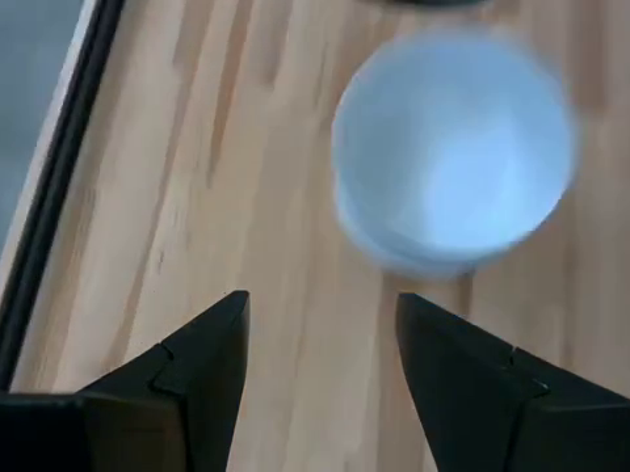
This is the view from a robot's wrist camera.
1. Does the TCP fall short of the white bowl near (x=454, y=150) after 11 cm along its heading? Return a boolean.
true
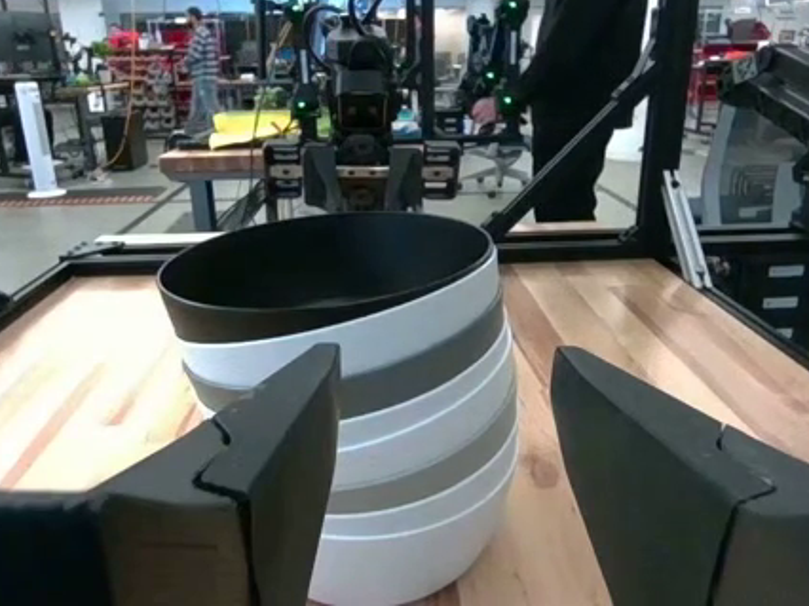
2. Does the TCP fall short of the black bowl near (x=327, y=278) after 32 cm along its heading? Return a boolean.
false
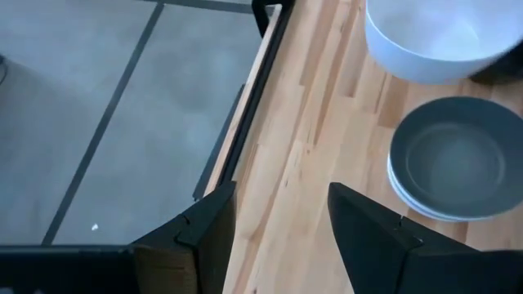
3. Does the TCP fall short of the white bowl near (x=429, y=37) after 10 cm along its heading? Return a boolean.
true
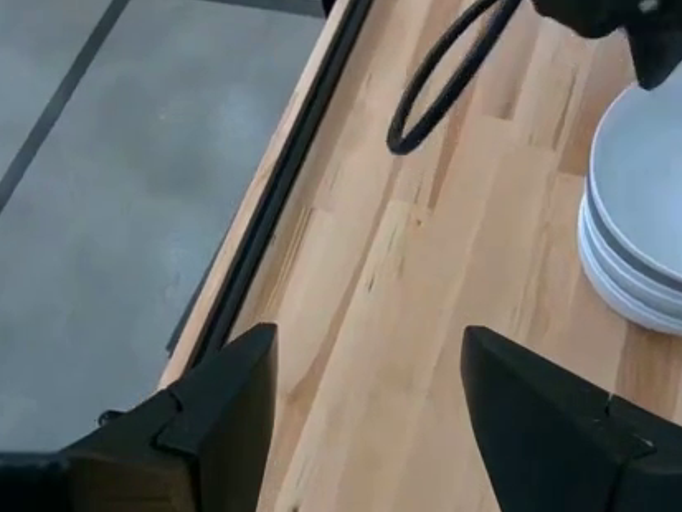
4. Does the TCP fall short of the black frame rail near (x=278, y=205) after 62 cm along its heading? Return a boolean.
false
